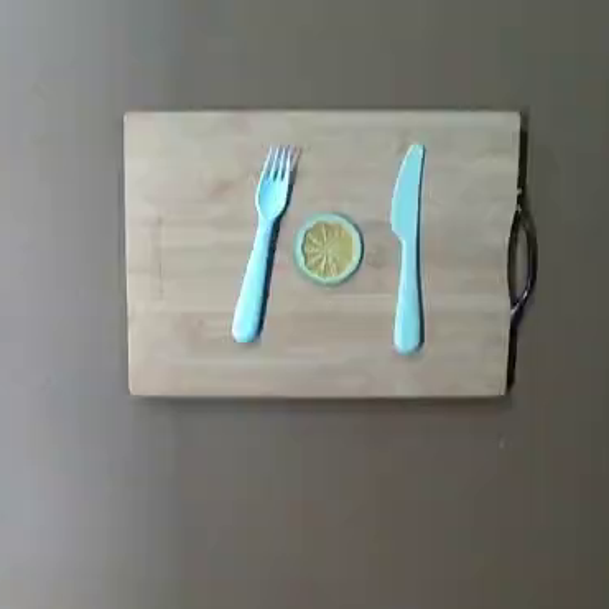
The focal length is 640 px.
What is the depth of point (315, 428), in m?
0.579
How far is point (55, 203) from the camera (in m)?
0.557
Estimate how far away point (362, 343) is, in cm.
55.8
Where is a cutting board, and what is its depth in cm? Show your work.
Location: (191, 163)
Edges: (125, 255), (506, 255)
Apparent size = 506 − 125 = 381 px
Physical size ≈ 32.9 cm
Distance from the camera = focal length × physical size / apparent size = 640 × 32.9 / 381 = 55.3 cm
